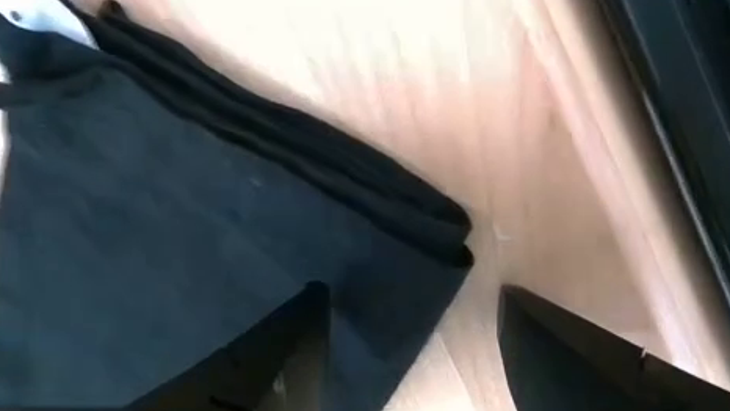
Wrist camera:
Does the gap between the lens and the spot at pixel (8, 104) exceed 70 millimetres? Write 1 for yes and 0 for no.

1

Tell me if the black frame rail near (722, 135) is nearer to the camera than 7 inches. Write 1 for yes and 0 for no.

1

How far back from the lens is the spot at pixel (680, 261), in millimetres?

106 millimetres or so.

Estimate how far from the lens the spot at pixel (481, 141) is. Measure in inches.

Approximately 4.5 inches.

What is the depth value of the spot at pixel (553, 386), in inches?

The spot at pixel (553, 386) sits about 3.1 inches away.

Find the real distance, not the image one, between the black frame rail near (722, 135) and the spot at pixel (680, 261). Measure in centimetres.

It's about 2.6 centimetres.

